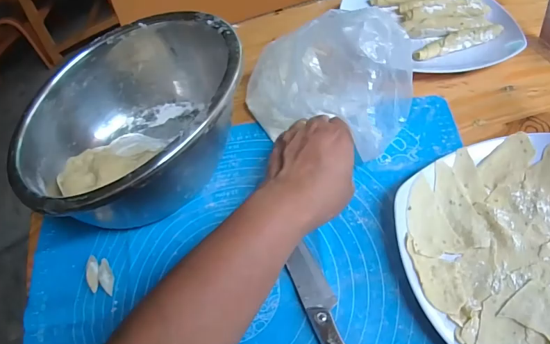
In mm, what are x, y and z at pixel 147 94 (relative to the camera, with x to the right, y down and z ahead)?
(-173, -106, 553)

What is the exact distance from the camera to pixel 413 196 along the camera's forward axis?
359 mm

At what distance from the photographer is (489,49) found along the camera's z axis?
496mm

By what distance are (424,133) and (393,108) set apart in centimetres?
4.4

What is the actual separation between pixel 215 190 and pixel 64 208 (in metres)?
0.163

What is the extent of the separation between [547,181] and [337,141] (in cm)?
21.1

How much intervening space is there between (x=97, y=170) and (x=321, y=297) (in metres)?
0.268

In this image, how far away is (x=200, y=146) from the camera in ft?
1.282

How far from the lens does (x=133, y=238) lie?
1.412 ft

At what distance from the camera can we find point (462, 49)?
0.495m

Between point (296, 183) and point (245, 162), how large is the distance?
0.135 metres

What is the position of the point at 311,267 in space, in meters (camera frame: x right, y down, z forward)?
(0.030, 0.082, 0.359)

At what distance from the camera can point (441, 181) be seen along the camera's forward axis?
1.219 ft

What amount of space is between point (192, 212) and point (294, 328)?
6.35 inches

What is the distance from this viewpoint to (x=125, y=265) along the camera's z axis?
41.3 centimetres

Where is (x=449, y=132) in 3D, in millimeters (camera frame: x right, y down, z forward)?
(182, -45, 425)

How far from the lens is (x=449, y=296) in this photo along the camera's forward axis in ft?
1.017

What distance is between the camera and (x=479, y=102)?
0.444m
